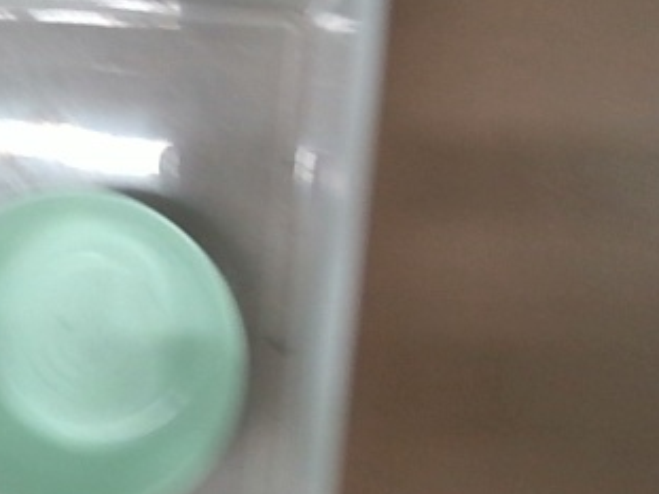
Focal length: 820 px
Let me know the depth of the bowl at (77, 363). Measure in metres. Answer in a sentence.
Seen from the camera, the bowl at (77, 363) lies at a depth of 0.315 meters.
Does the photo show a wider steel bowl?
no
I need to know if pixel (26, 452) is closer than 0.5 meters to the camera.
yes
